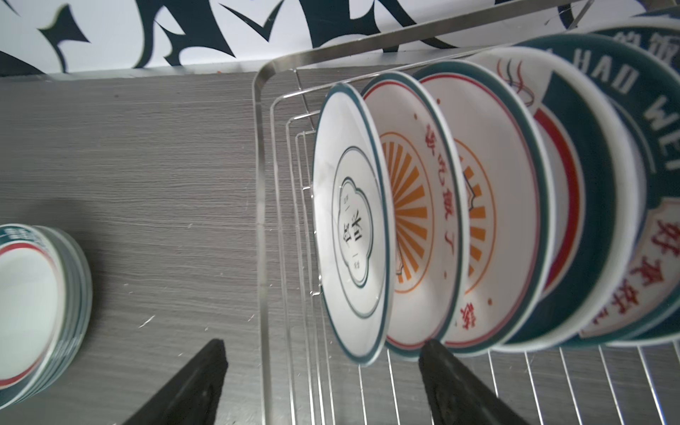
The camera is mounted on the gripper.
**Scanning this image left to right, as in English, would you reach the dish rack at (603, 384) before or after the centre?**
after

**To centre the dish rack at (603, 384) by trimming the frame, which side should I trim, left or right?**
left

